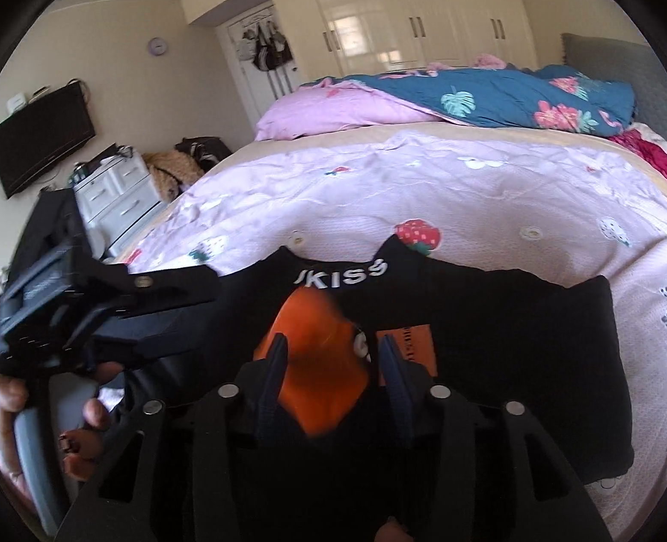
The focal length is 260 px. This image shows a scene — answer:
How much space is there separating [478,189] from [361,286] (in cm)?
25.3

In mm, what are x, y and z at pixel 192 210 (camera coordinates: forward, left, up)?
(556, 338, 147)

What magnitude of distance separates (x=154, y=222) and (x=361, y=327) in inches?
31.03

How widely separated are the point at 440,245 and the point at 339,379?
19.0cm

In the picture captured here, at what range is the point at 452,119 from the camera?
0.71 meters

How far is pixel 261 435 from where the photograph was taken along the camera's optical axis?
67 mm

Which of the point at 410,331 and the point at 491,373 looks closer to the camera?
the point at 491,373

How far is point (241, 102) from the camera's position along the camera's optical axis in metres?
2.73

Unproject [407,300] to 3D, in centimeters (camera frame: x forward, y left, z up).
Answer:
(21.1, -6.1, -2.4)

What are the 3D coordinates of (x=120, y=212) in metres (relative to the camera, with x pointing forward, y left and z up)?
(1.117, 1.232, 0.344)

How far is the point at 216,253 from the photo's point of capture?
1.226 ft

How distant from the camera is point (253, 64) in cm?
237.1

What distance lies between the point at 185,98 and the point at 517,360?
9.621 feet

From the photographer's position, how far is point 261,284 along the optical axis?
0.904 feet

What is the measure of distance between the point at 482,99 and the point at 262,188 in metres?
0.74

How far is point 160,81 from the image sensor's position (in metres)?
1.52

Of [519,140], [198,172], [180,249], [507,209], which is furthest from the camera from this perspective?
[198,172]

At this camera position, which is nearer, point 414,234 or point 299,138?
point 414,234

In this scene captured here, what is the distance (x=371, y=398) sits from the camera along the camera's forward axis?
0.503 ft

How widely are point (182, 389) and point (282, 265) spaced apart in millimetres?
166

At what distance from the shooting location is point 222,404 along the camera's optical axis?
0.07m

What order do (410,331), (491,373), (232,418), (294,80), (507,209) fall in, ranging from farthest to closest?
(294,80) > (507,209) > (410,331) > (491,373) > (232,418)

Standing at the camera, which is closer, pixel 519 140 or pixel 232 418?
pixel 232 418
